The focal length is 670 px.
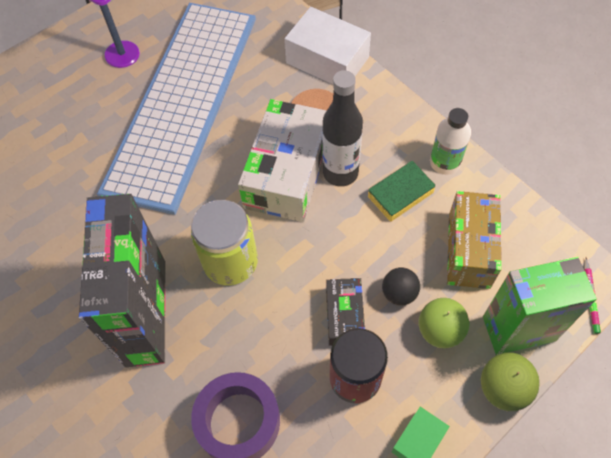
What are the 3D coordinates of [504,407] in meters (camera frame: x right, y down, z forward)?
(0.264, 0.238, 0.876)

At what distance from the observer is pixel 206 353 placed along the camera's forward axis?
3.172ft

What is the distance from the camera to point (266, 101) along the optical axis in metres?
1.176

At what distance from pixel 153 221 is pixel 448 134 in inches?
18.97

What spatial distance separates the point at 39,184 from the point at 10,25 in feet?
5.207

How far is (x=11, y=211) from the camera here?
1.084 metres

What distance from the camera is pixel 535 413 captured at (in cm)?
174.0

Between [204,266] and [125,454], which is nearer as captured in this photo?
[125,454]

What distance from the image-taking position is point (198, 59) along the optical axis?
3.953 feet

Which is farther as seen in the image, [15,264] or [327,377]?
[15,264]

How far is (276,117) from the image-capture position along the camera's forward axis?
41.97 inches

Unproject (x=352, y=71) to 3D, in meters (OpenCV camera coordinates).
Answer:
(0.082, -0.277, 1.169)

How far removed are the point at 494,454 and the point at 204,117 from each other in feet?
3.787

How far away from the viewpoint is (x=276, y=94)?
118.3cm

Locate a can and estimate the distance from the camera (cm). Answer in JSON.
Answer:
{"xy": [357, 364], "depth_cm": 84.0}

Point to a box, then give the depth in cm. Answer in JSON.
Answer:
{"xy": [123, 282], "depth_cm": 79.8}

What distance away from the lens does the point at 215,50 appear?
1.210 m

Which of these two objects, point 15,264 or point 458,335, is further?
point 15,264

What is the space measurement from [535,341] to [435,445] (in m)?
0.210
